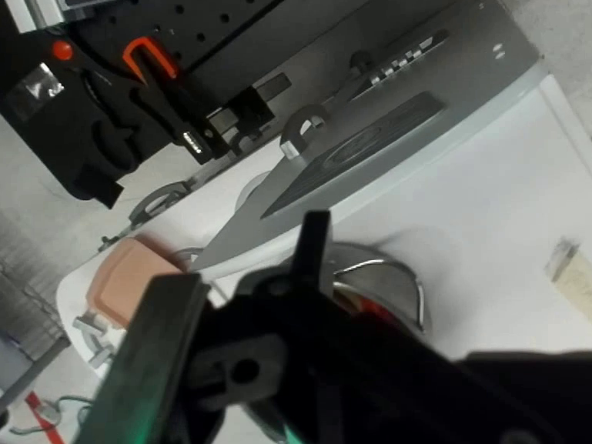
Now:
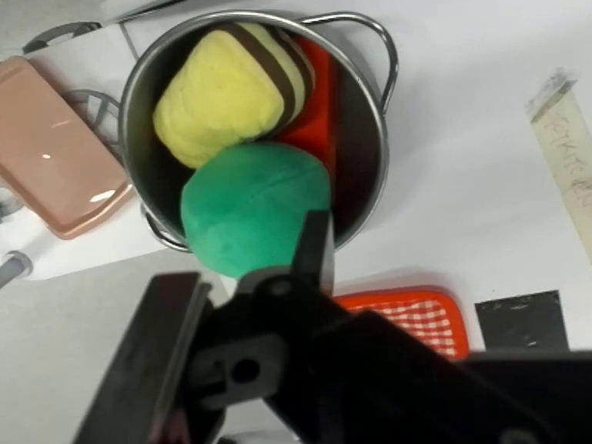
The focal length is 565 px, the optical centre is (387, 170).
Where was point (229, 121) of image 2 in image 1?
hidden
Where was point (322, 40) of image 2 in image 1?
[356, 288]
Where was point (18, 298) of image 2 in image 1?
hidden
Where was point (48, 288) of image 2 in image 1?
hidden
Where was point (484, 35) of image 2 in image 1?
[491, 224]
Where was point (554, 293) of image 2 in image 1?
out of view
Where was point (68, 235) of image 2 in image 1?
hidden
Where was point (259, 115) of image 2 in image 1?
hidden
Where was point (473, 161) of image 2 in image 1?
[512, 320]
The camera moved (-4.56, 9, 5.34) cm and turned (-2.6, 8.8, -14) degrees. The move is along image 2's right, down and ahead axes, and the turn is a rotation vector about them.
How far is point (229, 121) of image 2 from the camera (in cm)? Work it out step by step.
Match in image 1: hidden, so can't triangulate
Depth by eye ≈ 23.7 cm
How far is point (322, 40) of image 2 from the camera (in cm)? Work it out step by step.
Match in image 1: (356, 288)
Lens distortion: small
Without the rotation = (356, 288) rotated by (2.6, -8.8, 14) degrees = (244, 242)
Parallax in y = 242 - 40 = 202 px
Pixels from centre = 242 - 170 = 72 px
Depth = (focal length × move down - pixels from centre × move ahead) / parallax = (565 × 9 - 72 × 5.34) / 202 = (5085 - 384.48) / 202 = 4700.52 / 202 = 23.3 cm
